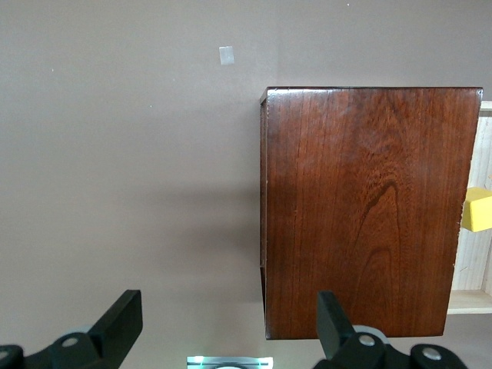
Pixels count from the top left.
Q: Approach-axis distance from fingertips to the yellow block, please.
A: 26.5 cm
Q: Lateral offset, tool tip to the yellow block?
A: right: 34.2 cm
Q: Sideways adjustment for the dark-brown wooden box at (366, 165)?
A: right: 15.6 cm
Q: in the cam frame, jaws up or down toward the dark-brown wooden box
A: up
Q: What forward distance along the approach axis separates the fingertips from the dark-brown wooden box?
A: 21.1 cm
